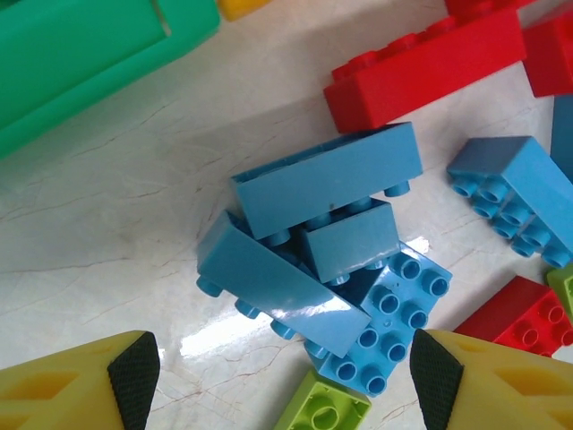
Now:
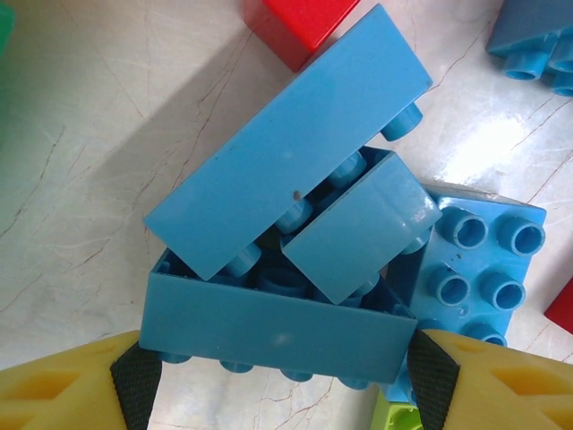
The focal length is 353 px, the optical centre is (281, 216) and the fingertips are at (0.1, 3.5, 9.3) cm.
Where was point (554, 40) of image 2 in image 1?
[483, 179]
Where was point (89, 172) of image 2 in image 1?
[178, 135]
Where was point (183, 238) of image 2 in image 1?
[255, 207]
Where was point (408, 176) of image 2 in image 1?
[392, 221]
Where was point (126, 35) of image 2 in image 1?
[249, 62]
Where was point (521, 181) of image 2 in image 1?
[440, 257]
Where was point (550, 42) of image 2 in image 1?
[481, 179]
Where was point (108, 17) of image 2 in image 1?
[243, 48]
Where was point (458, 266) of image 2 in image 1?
[395, 291]
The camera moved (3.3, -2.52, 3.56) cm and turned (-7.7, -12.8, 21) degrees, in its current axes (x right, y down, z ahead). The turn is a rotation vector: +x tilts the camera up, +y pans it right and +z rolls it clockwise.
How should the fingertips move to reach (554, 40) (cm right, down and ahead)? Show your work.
Match in image 1: (483, 179)
Lens distortion: small
With the camera's turn undone = (483, 179) rotated by (7.7, 12.8, -21) degrees = (571, 17)
Parallax in y = 17 - 40 = -23 px
Pixels from centre = 17 - 216 = -199 px
Depth = (focal length × move down - pixels from centre × move ahead) / parallax = (353 × (-2.52) - (-199) × 3.56) / (-23) = (-889.56 - (-708.44)) / (-23) = -181.12 / (-23) = 7.9 cm
Right of the camera = (x - centre x) × depth / focal length = (554 - 281) × 7.9 / 353 = 6.1 cm
Down from the camera = (y - centre y) × depth / focal length = (40 - 216) × 7.9 / 353 = -3.9 cm
From the fingertips = (right, down, depth) - fingertips = (6.1, -3.9, 7.9) - (0.1, 3.5, 9.3) = (6.0, -7.4, -1.4) cm
Between the fingers? no
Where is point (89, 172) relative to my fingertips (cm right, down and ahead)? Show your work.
Match in image 1: (178, 135)
Lens distortion: small
With the camera's turn undone = (178, 135) rotated by (7.7, 12.8, -21) degrees = (226, 118)
Parallax in x = 226 - 89 = 137 px
Pixels from centre = 226 - 281 = -55 px
Depth = (focal length × move right - pixels from centre × move ahead) / parallax = (353 × 3.3 - (-55) × 3.56) / 137 = (1164.9 - (-195.8)) / 137 = 1360.7 / 137 = 9.9 cm
Right of the camera = (x - centre x) × depth / focal length = (89 - 281) × 9.9 / 353 = -5.4 cm
Down from the camera = (y - centre y) × depth / focal length = (172 - 216) × 9.9 / 353 = -1.2 cm
From the fingertips = (right, down, depth) - fingertips = (-5.4, -1.2, 9.9) - (0.1, 3.5, 9.3) = (-5.5, -4.7, 0.6) cm
Between the fingers? no
